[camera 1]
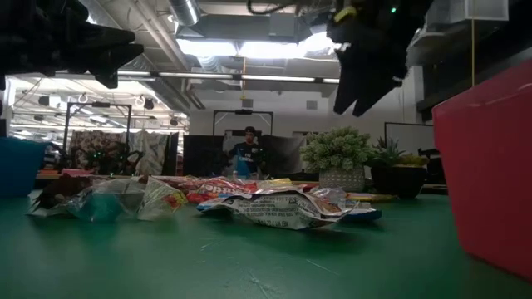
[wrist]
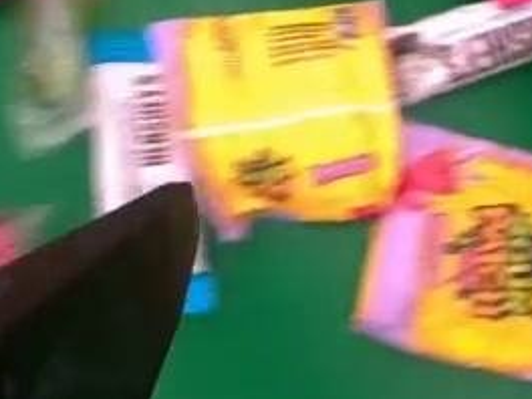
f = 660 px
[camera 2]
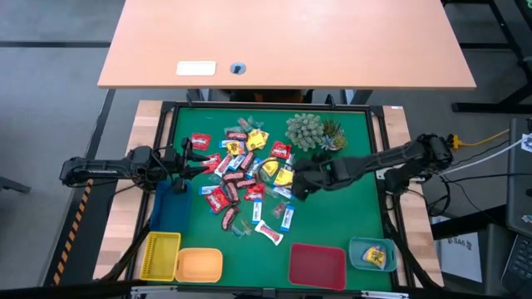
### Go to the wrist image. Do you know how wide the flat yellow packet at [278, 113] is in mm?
75 mm

